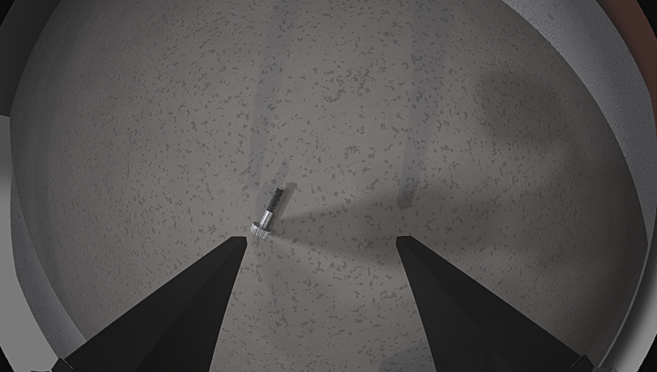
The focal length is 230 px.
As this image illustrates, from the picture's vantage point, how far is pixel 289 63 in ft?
0.35

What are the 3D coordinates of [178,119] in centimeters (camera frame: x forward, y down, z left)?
(10.9, -3.9, 8.9)

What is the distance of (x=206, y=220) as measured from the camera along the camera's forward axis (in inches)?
4.23

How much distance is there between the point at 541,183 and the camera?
102 mm

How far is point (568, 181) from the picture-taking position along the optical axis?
0.10 metres

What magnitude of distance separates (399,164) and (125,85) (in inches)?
8.02

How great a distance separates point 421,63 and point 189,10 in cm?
17.0

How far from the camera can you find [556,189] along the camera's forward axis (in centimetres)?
10.2

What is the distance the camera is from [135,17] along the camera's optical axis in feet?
0.37

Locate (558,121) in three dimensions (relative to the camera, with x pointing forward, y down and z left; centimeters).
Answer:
(10.2, -4.9, -17.5)

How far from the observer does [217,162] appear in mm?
108

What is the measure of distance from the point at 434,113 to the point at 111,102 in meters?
0.23

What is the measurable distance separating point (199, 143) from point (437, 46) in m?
0.15

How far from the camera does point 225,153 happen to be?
0.11 m
